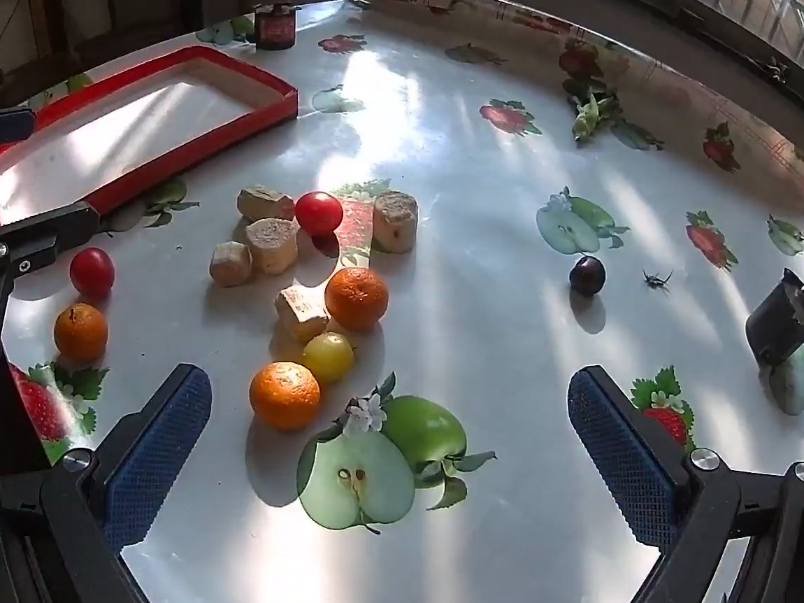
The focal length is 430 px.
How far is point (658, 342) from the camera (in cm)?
26.8
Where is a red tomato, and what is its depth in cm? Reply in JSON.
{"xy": [91, 271], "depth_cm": 22.5}
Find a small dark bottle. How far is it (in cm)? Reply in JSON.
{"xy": [275, 20], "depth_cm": 51.2}
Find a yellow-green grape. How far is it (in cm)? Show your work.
Position in the image: (328, 357)
Endpoints: (313, 339), (346, 373)
Size in pixels = √((346 - 313)² + (373 - 339)²) = 47 px
Actual size ≈ 2.5 cm
Distance = focal length · actual size / size in pixels = 430 · 2.5 / 47 = 22.9 cm
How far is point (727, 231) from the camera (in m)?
0.38
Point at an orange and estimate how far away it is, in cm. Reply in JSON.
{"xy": [80, 331], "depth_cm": 19.4}
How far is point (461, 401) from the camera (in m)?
0.23
